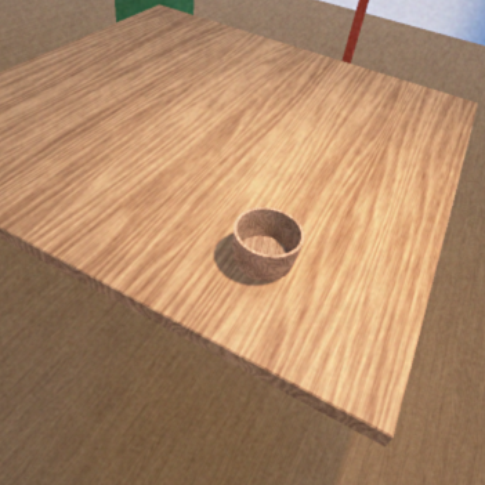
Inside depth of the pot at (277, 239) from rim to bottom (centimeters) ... 5.2
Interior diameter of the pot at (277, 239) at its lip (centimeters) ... 9.4
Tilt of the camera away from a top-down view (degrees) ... 45
